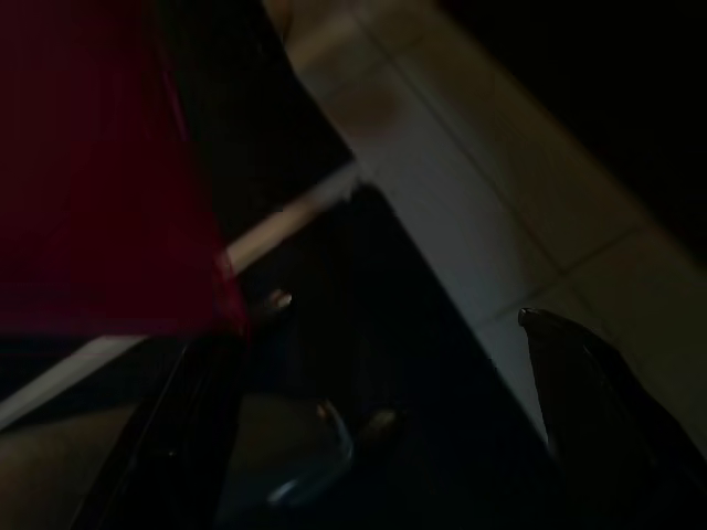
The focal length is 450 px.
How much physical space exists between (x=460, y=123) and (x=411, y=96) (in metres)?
0.122

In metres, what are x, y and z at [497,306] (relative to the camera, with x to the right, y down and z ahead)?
(0.259, 0.083, 0.792)

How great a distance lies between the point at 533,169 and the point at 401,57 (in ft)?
1.259

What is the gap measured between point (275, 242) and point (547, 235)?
51.8 centimetres

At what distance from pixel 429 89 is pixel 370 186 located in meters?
0.252

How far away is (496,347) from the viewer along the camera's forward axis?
765 mm

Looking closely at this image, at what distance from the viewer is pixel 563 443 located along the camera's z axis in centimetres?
8.6

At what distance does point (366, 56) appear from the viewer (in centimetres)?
100.5

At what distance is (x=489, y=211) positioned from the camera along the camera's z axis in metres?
0.846

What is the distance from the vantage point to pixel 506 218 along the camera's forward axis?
84.1 cm

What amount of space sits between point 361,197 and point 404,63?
0.335 m

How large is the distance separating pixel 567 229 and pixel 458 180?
0.725 feet

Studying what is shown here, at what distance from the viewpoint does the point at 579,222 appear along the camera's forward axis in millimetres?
835

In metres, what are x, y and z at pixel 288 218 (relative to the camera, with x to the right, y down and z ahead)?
(-0.126, -0.083, 0.893)

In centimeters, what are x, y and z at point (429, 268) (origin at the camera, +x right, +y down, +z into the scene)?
(14.2, 1.7, 82.3)

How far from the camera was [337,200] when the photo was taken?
0.892 m

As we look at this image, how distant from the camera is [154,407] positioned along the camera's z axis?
0.243 ft

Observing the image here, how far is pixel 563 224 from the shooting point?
83.4 centimetres
